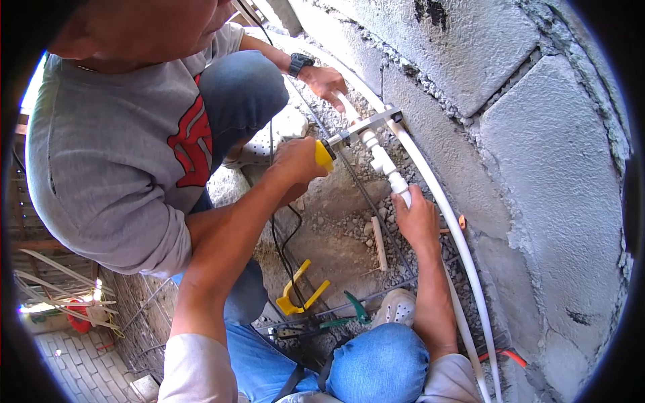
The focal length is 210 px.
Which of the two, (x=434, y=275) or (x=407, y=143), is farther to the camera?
(x=407, y=143)

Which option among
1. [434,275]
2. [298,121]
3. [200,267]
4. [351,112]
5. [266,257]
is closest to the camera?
[200,267]

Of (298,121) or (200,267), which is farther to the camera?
(298,121)

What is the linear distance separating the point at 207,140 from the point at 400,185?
37.0cm

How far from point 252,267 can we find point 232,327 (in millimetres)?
196

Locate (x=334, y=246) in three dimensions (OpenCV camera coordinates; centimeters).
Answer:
(3.1, 11.4, 58.3)

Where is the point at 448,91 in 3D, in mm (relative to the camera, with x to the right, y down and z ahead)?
(171, -156, 212)

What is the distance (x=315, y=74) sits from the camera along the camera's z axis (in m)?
0.389

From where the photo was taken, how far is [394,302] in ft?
1.662

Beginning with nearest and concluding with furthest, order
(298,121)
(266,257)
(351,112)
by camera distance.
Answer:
(351,112), (298,121), (266,257)

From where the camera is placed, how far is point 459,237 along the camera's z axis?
405mm

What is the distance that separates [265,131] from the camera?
59.4 cm

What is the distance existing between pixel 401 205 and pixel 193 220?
1.288ft

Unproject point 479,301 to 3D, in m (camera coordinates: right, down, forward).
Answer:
(0.412, 0.250, 0.386)

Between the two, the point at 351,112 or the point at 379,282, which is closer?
the point at 351,112

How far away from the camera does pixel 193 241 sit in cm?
26.9

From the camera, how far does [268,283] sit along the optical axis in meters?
0.641

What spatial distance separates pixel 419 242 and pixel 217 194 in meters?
0.676

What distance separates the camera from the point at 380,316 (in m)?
0.527

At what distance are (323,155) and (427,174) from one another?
0.239 metres

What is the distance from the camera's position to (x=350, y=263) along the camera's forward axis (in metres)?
0.572

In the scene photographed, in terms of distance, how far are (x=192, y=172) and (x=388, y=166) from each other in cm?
38.2

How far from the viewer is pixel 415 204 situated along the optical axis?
14.33 inches
